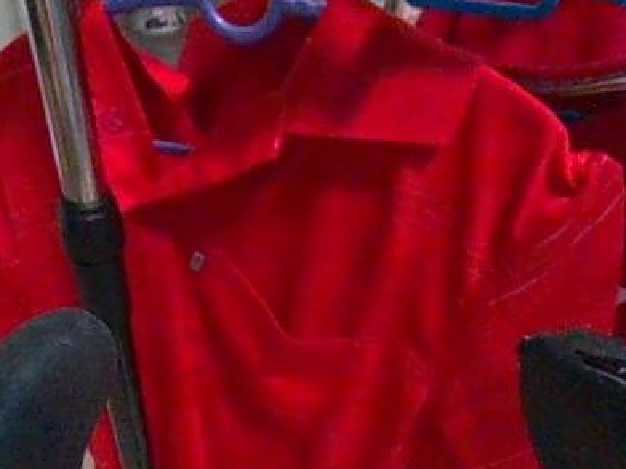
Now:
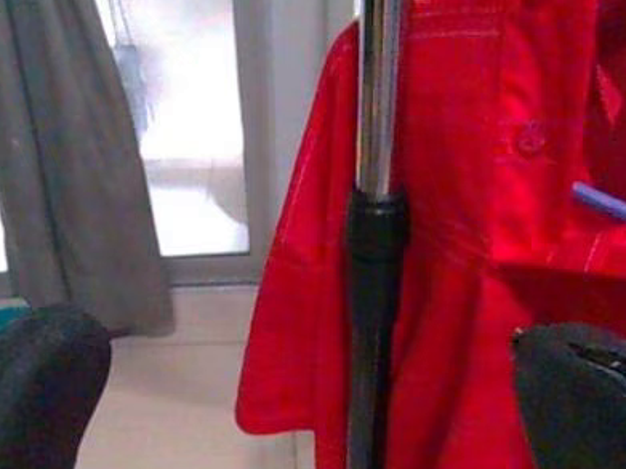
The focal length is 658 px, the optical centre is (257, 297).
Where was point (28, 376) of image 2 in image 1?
on the gripper
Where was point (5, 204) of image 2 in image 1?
out of view
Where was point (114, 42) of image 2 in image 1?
out of view
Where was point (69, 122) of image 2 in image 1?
out of view
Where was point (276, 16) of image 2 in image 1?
out of view
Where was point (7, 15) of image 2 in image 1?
out of view
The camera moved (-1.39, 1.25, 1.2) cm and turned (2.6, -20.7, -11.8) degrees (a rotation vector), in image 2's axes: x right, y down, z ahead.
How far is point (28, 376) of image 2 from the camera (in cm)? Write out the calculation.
Same point in image 1: it moves with the camera, so can't triangulate
Estimated depth ≈ 7.6 cm
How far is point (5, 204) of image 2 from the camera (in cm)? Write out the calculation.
Same point in image 1: out of view, so can't triangulate
Estimated depth ≈ 109.9 cm
